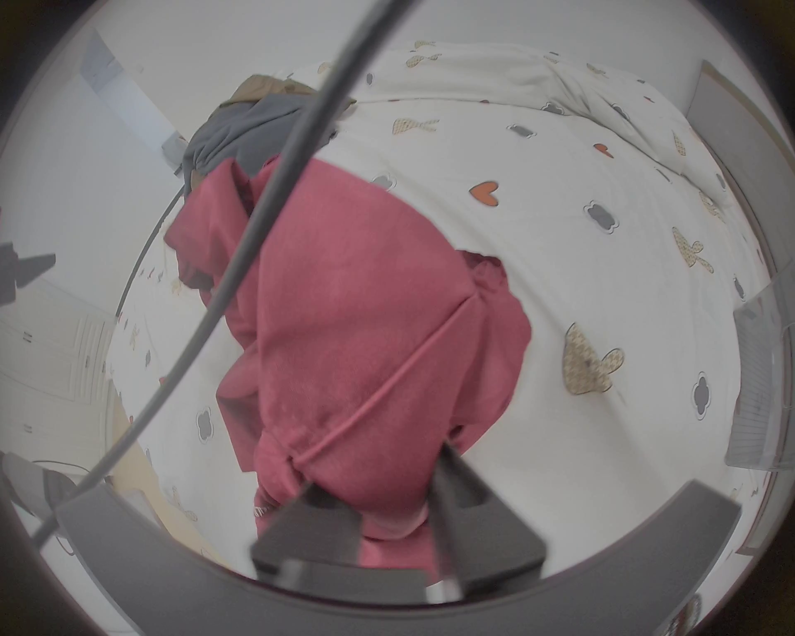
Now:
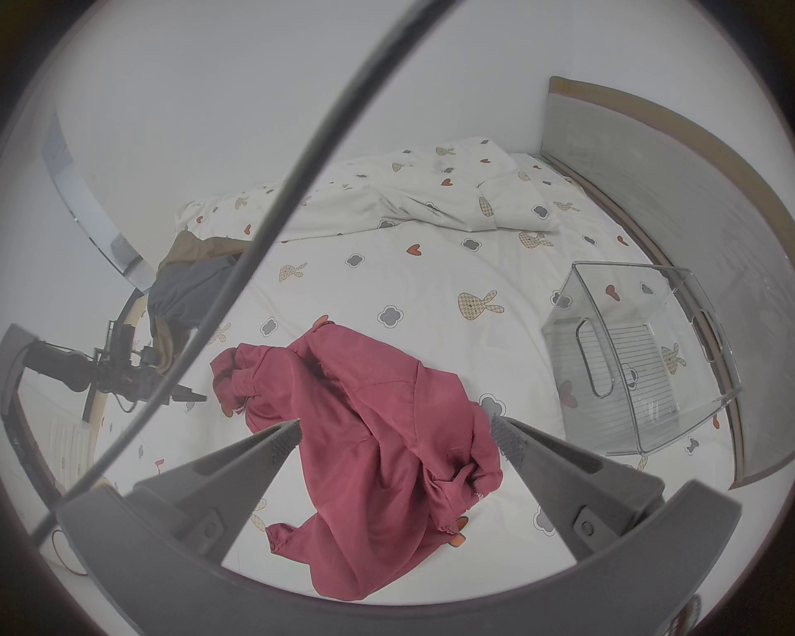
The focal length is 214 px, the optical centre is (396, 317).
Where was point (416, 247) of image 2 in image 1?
[604, 148]
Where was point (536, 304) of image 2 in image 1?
[727, 281]
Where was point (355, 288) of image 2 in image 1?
[535, 161]
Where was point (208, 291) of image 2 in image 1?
[278, 135]
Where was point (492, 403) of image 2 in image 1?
[705, 386]
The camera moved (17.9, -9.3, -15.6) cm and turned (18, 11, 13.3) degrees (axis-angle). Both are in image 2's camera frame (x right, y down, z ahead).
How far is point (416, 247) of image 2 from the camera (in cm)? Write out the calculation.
Same point in image 1: (604, 148)
Lens distortion: too large to triangulate
Depth by eye ≈ 49.7 cm
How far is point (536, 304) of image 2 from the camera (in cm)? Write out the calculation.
Same point in image 1: (727, 281)
Lens distortion: too large to triangulate
Depth by eye ≈ 35.9 cm
